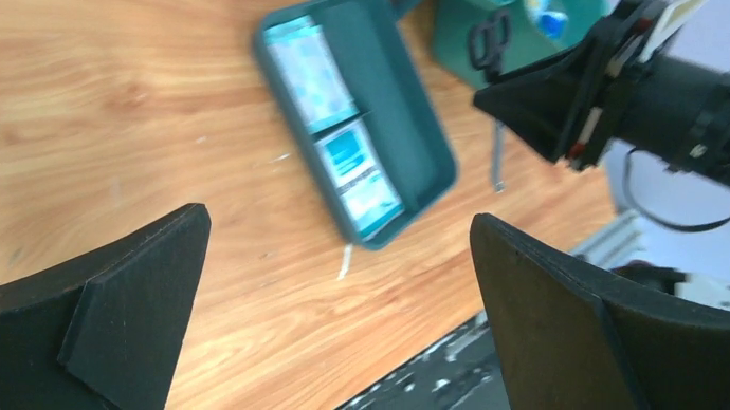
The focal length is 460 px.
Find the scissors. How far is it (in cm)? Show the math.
Location: (491, 32)
Edge pixels: (486, 80), (491, 15)
Size in the image = sqrt((491 - 486)^2 + (80 - 15)^2) = 65 px
Real size: about 4.6 cm
Depth = focal length * real size / size in the image = 460 * 4.6 / 65 = 32.6 cm
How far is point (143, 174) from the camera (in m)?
0.311
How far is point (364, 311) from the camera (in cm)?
40.6
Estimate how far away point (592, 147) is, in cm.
27.9
